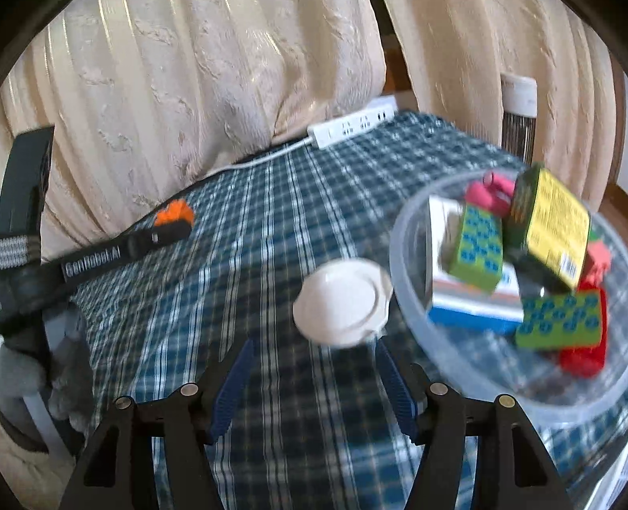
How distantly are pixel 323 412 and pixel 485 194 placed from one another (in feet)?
0.611

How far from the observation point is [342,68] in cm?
32.4

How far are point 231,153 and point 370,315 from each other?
49.8 centimetres

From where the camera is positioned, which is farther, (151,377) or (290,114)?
(290,114)

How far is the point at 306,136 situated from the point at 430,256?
1.434 ft

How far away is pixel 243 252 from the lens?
0.260m

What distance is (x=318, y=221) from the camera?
0.257 m

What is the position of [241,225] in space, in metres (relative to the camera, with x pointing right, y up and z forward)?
(-0.093, 0.040, 0.310)

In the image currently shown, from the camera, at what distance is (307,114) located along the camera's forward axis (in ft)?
1.457

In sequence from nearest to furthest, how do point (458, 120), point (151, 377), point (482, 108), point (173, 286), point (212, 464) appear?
point (212, 464), point (151, 377), point (173, 286), point (482, 108), point (458, 120)

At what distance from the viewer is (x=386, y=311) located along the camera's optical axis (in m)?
0.139

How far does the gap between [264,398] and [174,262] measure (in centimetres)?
24.5

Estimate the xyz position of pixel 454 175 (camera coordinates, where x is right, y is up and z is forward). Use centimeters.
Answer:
(13.1, 7.7, 19.8)

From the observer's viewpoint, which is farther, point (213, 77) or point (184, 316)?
point (213, 77)

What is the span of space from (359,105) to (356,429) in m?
0.481

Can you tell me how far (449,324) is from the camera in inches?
4.95

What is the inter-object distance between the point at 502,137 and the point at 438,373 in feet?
1.866

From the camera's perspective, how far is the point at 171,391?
16.0 cm

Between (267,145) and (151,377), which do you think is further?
(267,145)

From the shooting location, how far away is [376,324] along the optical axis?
0.135 meters

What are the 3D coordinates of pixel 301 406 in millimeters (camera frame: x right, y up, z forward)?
(-8, -92, 129)

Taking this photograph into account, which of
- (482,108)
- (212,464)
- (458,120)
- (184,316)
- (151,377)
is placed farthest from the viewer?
(458,120)

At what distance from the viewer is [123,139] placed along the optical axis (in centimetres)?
39.9
